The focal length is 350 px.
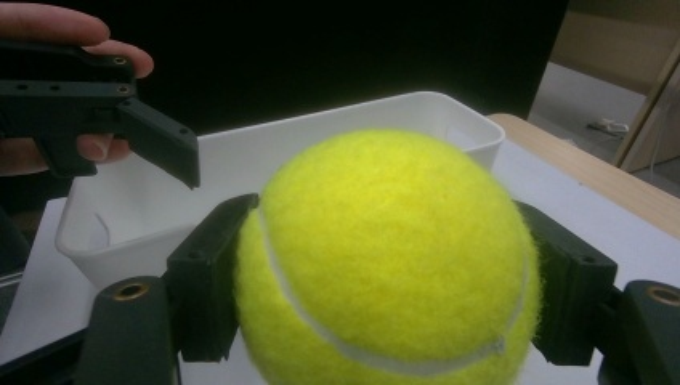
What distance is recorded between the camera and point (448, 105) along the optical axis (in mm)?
292

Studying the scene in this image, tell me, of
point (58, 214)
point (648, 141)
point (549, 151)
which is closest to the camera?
point (58, 214)

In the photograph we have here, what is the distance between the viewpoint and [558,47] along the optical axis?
1.490 m

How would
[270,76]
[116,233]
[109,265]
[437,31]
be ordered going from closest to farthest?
[109,265] < [116,233] < [270,76] < [437,31]

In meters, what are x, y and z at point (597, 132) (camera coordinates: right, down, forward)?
(1.321, -0.312, 1.761)

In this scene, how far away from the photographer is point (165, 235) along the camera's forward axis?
173 millimetres

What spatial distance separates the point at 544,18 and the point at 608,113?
1095 millimetres

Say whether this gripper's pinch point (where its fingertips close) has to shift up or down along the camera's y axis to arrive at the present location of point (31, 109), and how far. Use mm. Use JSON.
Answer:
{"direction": "up", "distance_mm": 40}

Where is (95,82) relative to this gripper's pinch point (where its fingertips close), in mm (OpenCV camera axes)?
(-118, -58, 42)

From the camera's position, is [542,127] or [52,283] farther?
[542,127]

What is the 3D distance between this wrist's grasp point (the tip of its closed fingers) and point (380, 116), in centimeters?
19.5

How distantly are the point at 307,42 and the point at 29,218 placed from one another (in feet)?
3.150

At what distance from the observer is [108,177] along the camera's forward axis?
230mm

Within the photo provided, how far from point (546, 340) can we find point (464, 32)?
1.352 m

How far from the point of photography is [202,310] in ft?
0.215

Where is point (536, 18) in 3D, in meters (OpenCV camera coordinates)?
(0.688, -0.609, 1.200)

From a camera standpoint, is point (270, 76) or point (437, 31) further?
point (437, 31)

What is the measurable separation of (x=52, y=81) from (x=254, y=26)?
83.7 centimetres

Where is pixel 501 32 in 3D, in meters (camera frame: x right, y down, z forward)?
(0.589, -0.582, 1.253)

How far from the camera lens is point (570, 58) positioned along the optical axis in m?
1.478

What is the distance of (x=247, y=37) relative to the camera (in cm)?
89.9

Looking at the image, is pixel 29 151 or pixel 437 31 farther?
pixel 437 31

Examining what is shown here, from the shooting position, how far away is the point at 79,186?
20.8 centimetres

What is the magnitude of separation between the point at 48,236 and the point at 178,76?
67.4 centimetres

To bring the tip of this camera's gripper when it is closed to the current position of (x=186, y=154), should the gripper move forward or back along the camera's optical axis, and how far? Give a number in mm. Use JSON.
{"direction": "forward", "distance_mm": 27}

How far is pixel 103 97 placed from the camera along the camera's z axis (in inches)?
5.45
